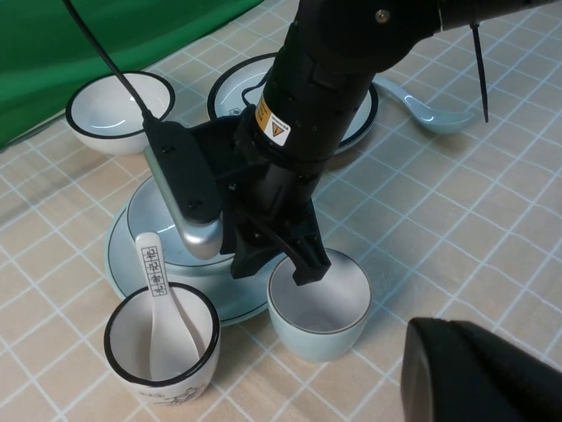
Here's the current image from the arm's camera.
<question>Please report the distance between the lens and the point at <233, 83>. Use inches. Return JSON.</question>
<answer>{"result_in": 24.9}</answer>
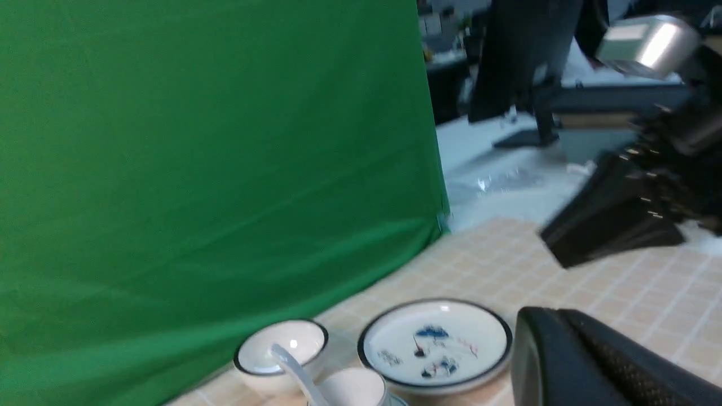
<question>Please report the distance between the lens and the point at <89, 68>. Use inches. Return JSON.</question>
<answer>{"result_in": 21.7}</answer>
